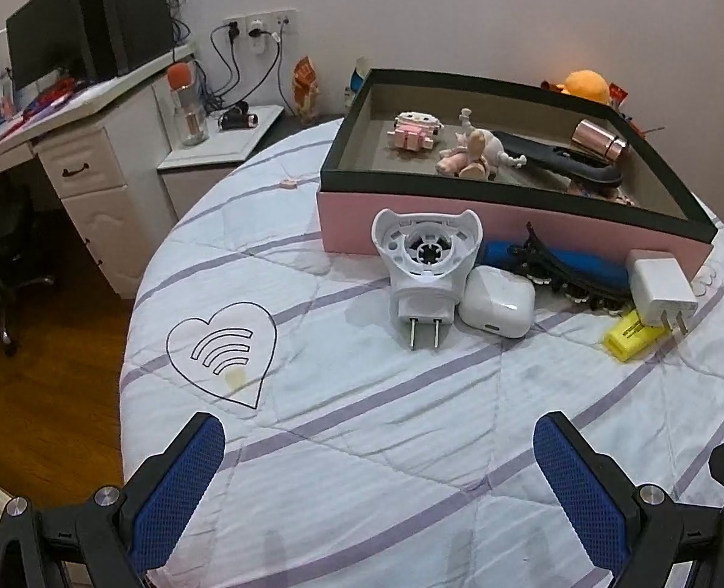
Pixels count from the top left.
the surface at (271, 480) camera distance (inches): 5.7
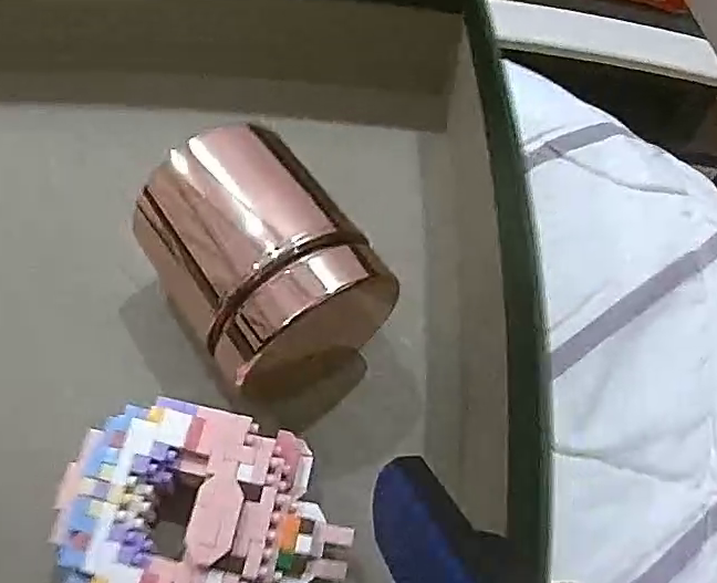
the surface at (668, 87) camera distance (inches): 32.3
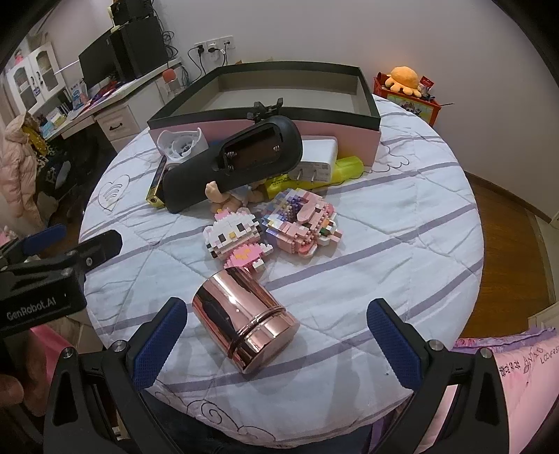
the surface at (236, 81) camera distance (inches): 13.8
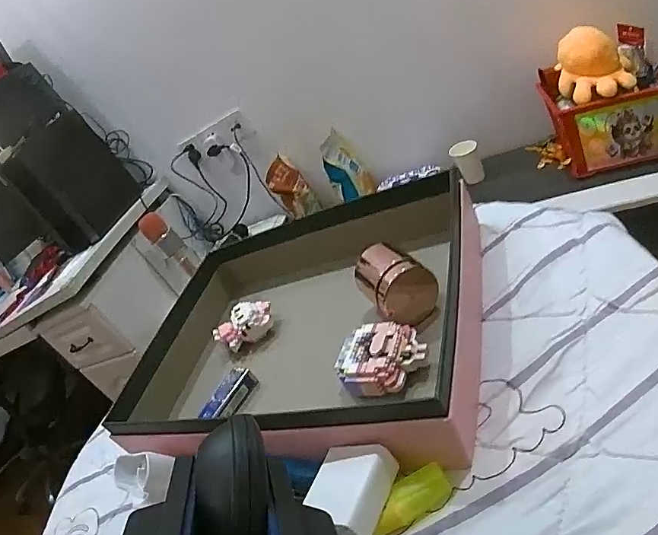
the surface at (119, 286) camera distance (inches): 45.9
